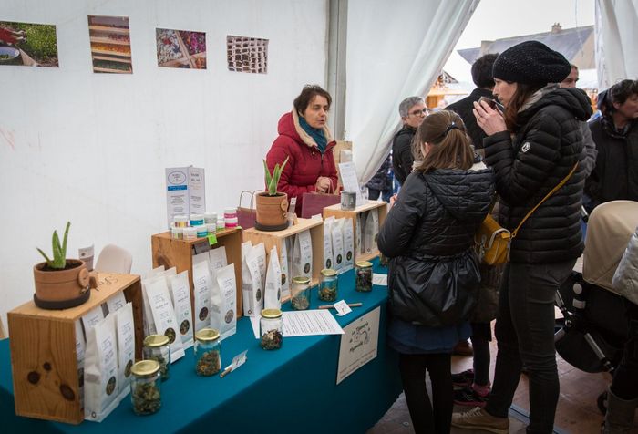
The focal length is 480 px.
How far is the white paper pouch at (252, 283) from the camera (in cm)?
164.0
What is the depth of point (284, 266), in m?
1.848
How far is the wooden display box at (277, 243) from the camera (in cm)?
186.6
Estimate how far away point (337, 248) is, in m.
2.084
